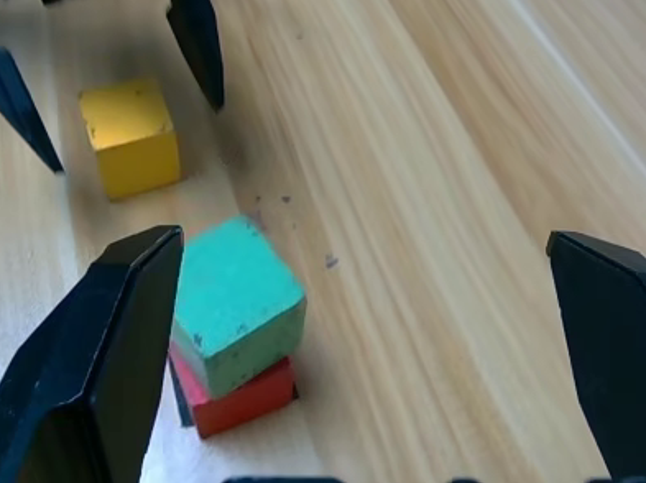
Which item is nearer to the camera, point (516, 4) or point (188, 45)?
point (188, 45)

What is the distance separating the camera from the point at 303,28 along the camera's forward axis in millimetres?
404

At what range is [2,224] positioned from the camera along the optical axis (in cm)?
31.5

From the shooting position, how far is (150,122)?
0.311 meters

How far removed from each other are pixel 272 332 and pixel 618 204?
0.214 m

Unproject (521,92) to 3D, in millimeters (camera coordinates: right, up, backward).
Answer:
(118, 89, -384)

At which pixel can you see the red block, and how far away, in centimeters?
(240, 398), 24.8 centimeters

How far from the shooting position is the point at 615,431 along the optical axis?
0.104 m

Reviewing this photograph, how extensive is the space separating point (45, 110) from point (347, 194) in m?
0.177

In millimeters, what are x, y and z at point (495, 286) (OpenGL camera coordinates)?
(82, -21, -310)

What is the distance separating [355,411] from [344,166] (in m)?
0.134

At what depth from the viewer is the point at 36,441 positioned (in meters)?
0.074

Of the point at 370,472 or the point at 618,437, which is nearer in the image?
the point at 618,437

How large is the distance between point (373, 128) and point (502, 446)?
0.593ft

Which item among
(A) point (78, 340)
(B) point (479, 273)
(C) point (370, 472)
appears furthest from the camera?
(B) point (479, 273)

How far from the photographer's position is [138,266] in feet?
0.338

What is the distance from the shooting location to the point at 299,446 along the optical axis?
263 millimetres

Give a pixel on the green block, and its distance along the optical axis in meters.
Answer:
[237,294], 0.224 meters

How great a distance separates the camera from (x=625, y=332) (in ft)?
0.337
